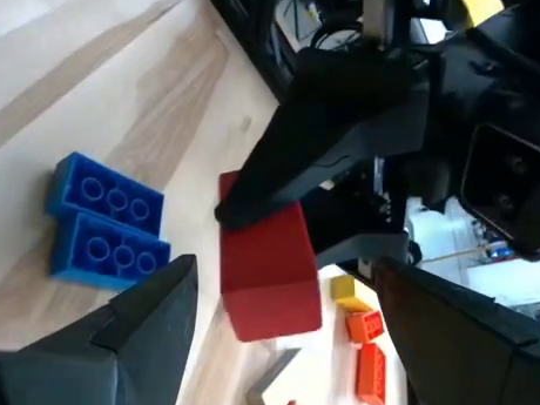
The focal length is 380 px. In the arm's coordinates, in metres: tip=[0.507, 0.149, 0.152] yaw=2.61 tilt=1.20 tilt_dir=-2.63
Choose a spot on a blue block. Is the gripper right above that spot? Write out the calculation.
Blue block: at (90, 190)
Going straight down, the gripper lands at: (254, 280)
Gap right in the picture ≈ -0.005 m
Gap up in the picture ≈ 0.079 m
Picture right, in the arm's axes = (cos(yaw), sin(yaw)) = (cos(2.61), sin(2.61)) = (-0.862, 0.507)
Picture up, in the arm's axes = (-sin(yaw), cos(yaw)) = (-0.507, -0.862)
Move = gap right · picture right + gap up · picture up = -0.005 · (-0.862, 0.507) + 0.079 · (-0.507, -0.862) = (-0.036, -0.071) m
Target = tip + move = (0.507, 0.149) + (-0.036, -0.071) = (0.471, 0.078) m
Distance to move = √((-0.036)² + (-0.071)²) = 0.080 m
Lined up (within 0.02 m)? 0.080 ≥ 0.02, so no
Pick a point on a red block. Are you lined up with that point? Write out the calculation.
Red block: at (268, 262)
Going straight down, the gripper lands at: (254, 280)
Gap right in the picture ≈ 0.005 m
Gap up in the picture ≈ 0.008 m
Picture right, in the arm's axes = (cos(yaw), sin(yaw)) = (cos(2.61), sin(2.61)) = (-0.862, 0.507)
Picture up, in the arm's axes = (-sin(yaw), cos(yaw)) = (-0.507, -0.862)
Move = gap right · picture right + gap up · picture up = 0.005 · (-0.862, 0.507) + 0.008 · (-0.507, -0.862) = (-0.008, -0.004) m
Target = tip + move = (0.507, 0.149) + (-0.008, -0.004) = (0.499, 0.145) m
Distance to move = √((-0.008)² + (-0.004)²) = 0.009 m
Lined up (within 0.02 m)? 0.009 < 0.02, so yes
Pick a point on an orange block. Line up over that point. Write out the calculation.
Orange block: at (364, 322)
Going straight down, the gripper lands at: (254, 280)
Gap right in the picture ≈ 0.359 m
Gap up in the picture ≈ 0.086 m, ignoring height (the point only appears below the landing spot because of the viewpoint)
Picture right, in the arm's axes = (cos(yaw), sin(yaw)) = (cos(2.61), sin(2.61)) = (-0.862, 0.507)
Picture up, in the arm's axes = (-sin(yaw), cos(yaw)) = (-0.507, -0.862)
Move = gap right · picture right + gap up · picture up = 0.359 · (-0.862, 0.507) + 0.086 · (-0.507, -0.862) = (-0.353, 0.108) m
Target = tip + move = (0.507, 0.149) + (-0.353, 0.108) = (0.154, 0.257) m
Distance to move = √((-0.353)² + 0.108²) = 0.369 m
Lined up before the move (within 0.02 m)? 0.369 ≥ 0.02, so no
